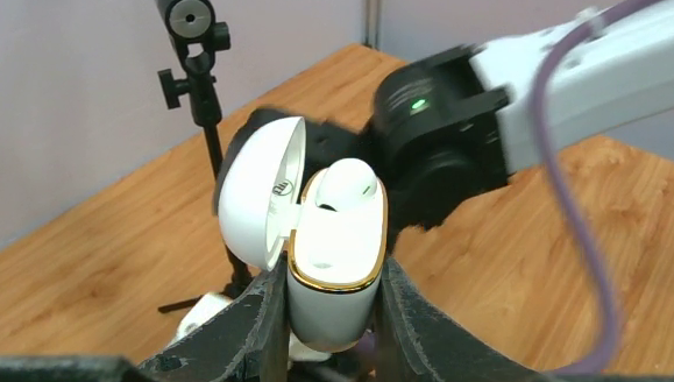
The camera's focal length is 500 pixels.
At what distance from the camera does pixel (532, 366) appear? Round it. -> about 51 centimeters
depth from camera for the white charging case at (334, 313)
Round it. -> about 11 centimeters
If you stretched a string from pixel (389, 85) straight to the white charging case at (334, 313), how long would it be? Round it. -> about 20 centimeters
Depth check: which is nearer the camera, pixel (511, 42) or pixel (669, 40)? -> pixel (669, 40)
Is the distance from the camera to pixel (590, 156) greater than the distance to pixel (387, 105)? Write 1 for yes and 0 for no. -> 1
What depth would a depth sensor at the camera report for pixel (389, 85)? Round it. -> about 29 centimeters
